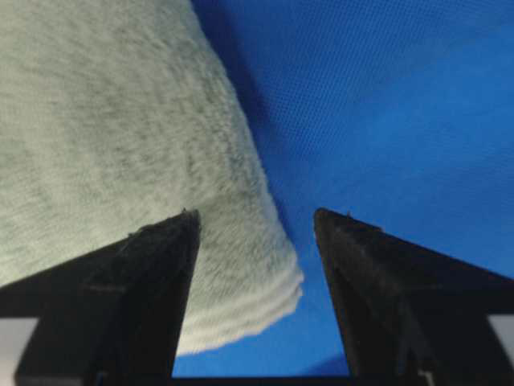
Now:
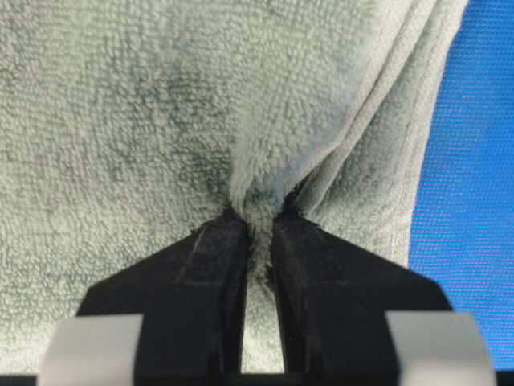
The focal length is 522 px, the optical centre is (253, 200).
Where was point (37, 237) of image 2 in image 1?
out of view
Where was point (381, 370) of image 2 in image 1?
on the gripper
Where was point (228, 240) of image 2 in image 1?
on the gripper
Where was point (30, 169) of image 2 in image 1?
out of view
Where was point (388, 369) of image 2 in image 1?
on the gripper
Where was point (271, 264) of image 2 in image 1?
moved
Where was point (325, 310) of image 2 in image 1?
on the gripper
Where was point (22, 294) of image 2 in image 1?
out of view
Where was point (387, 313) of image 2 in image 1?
on the gripper
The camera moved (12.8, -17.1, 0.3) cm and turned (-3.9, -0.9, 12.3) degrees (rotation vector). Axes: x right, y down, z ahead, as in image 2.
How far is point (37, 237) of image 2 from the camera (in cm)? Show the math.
In image 1: out of view, so can't triangulate
Depth by eye ≈ 15.2 cm
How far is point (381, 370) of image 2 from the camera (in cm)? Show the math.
In image 1: it moves with the camera, so can't triangulate
Depth by eye ≈ 7.8 cm
